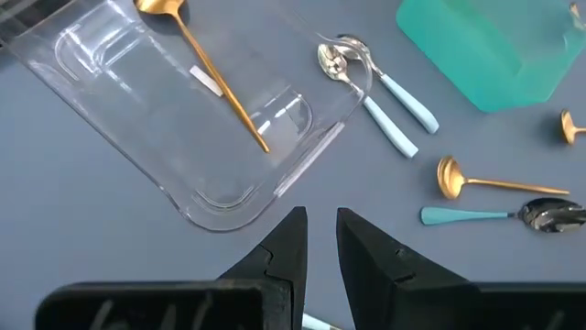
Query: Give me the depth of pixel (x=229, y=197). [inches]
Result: Roughly 11.1 in
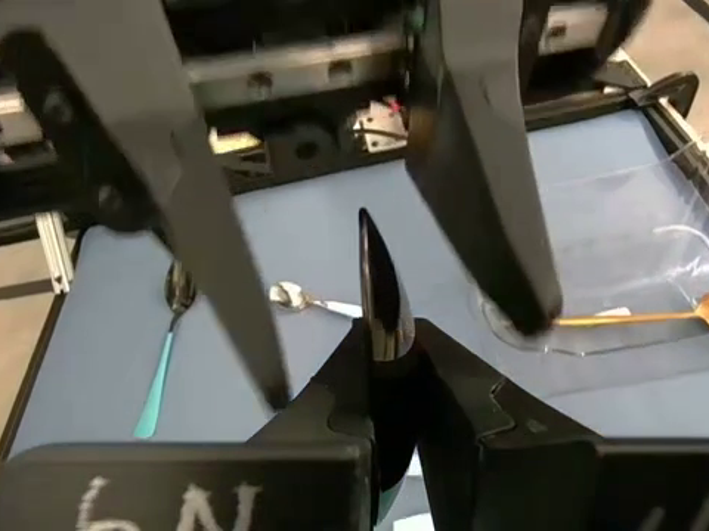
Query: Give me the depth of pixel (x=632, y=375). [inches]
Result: Roughly 15.5 in
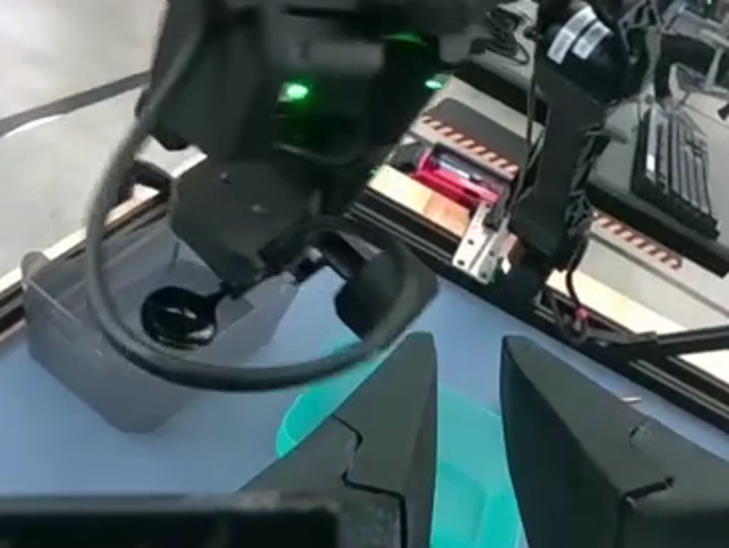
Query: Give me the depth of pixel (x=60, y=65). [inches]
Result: Roughly 95.6 in
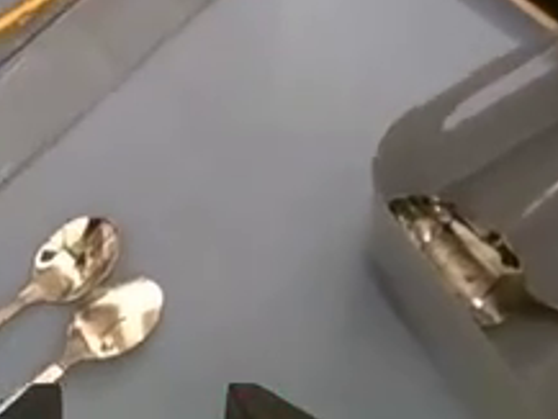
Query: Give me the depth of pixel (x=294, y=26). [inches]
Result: Roughly 15.4 in
